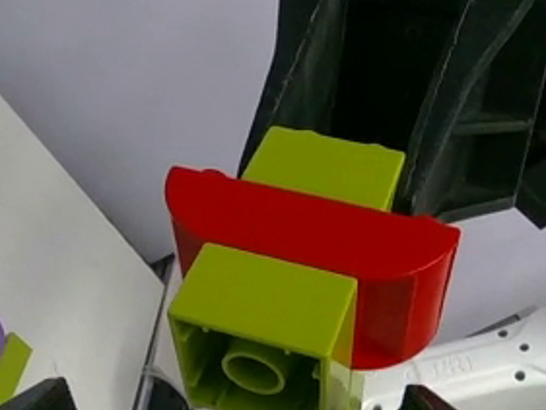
Along the viewing direction, how far away is pixel (166, 20)? Use mm. No need to be exact. -> 698 millimetres
Need the farther of pixel (465, 173) and pixel (251, 228) from the camera. -> pixel (465, 173)
Estimate how far from the lens pixel (341, 315) is. Use mm. No need to be exact. -> 137 millimetres
From the camera, how far is pixel (175, 366)? Use mm. No need to be exact. -> 699 millimetres
Pixel (445, 18) and pixel (189, 45): which is further from the camera? -> pixel (189, 45)
Can you estimate how far pixel (175, 366) is from pixel (166, 20)? Use mm. No need to be exact. -> 312 millimetres
Quick check: how far is pixel (445, 18) from pixel (189, 45)? Use mm. No need to be exact. -> 502 millimetres
